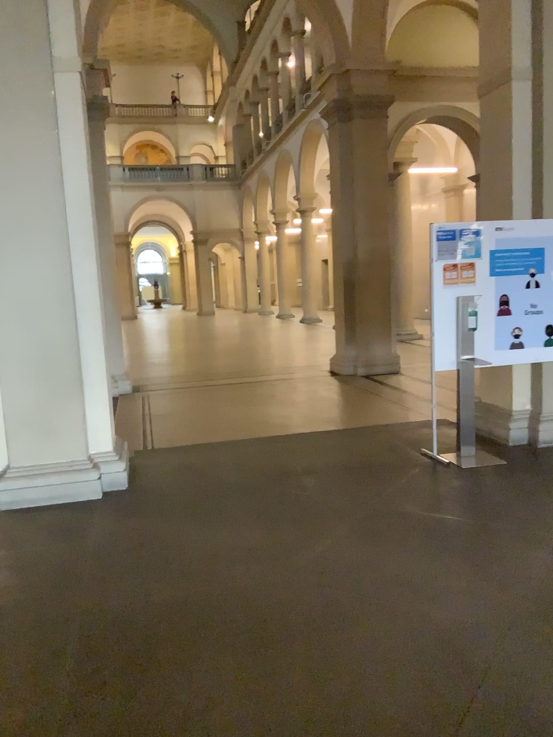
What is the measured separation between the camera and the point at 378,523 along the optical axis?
3.85 meters

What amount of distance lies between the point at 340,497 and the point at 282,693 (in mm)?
2079

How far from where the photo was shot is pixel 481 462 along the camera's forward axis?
488cm

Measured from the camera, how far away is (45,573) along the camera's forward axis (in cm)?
339

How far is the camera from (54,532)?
3.95 meters

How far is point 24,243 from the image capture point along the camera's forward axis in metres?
4.41

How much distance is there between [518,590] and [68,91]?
422cm

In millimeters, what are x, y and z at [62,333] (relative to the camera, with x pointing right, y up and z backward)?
(-1558, 254, -4537)

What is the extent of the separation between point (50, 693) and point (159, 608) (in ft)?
2.17

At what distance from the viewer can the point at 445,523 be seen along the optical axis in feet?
12.4

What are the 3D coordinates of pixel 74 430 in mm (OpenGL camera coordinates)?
(-1511, -462, -4663)

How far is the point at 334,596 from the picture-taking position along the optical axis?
301cm

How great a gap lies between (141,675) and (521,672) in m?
1.47

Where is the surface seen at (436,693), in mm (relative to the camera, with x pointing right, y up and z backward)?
(587, -1188, -2294)

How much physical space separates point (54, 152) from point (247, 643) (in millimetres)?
3520

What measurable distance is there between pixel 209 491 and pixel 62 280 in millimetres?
1866

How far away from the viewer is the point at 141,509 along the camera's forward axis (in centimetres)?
431

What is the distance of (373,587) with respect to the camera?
3.07 meters
